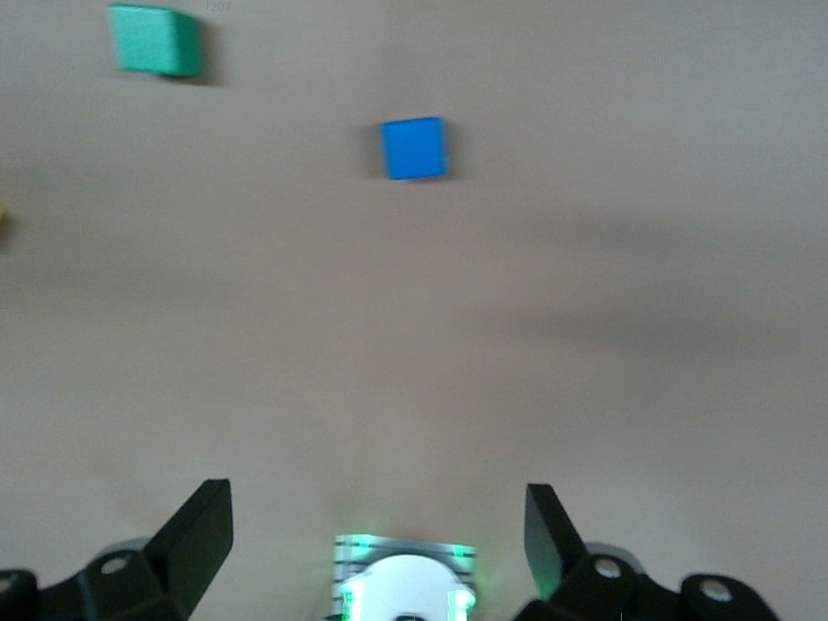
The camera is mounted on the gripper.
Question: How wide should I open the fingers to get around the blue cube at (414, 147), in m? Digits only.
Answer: 0.052

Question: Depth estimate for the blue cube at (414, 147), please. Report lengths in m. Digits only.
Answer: 0.441

